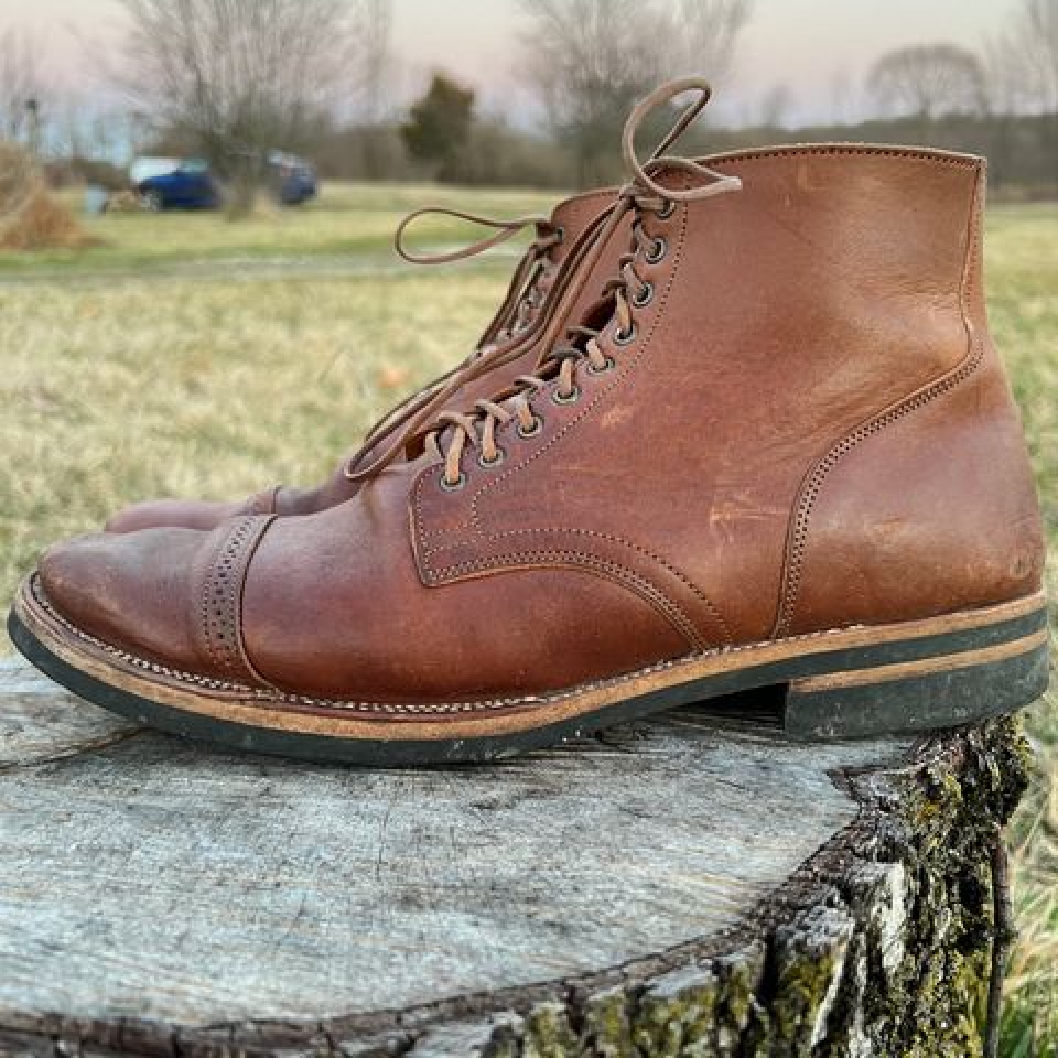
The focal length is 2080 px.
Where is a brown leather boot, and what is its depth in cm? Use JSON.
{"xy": [638, 505], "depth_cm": 60.7}
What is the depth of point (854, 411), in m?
0.615
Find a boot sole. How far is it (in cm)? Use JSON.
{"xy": [503, 728], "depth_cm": 60.6}
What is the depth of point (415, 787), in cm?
59.7
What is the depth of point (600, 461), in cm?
61.0
